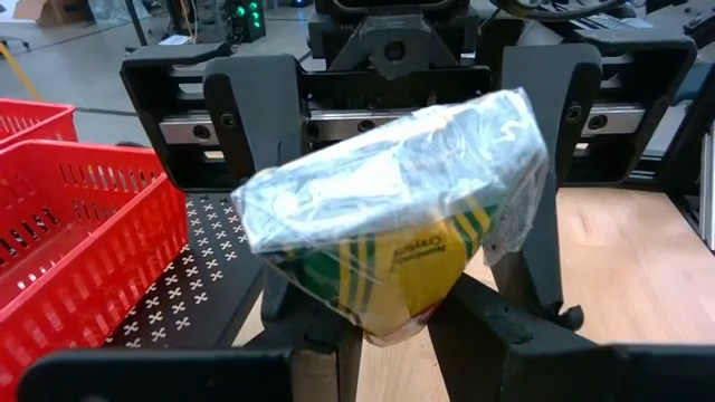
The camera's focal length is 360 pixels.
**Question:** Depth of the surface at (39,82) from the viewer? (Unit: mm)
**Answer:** roughly 3397 mm

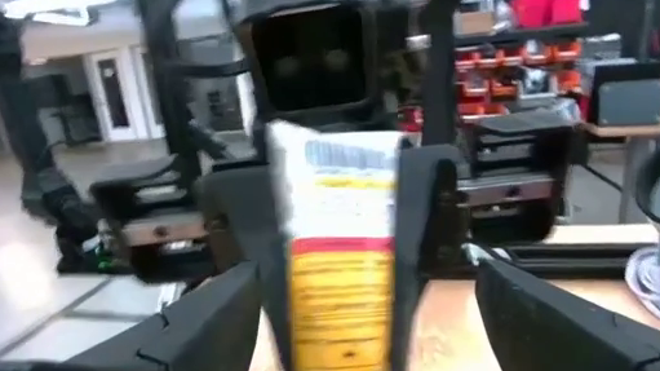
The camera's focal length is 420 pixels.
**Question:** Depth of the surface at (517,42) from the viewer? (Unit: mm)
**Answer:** roughly 1974 mm

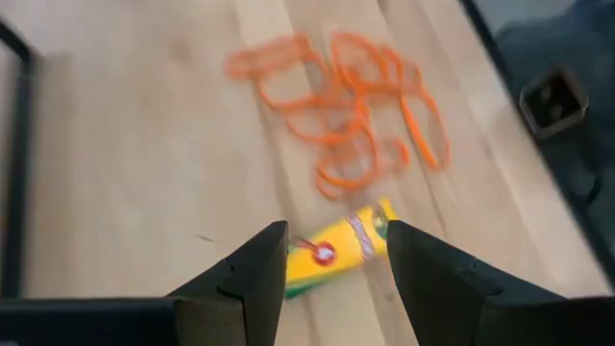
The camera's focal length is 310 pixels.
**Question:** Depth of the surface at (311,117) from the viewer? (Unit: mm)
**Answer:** roughly 254 mm

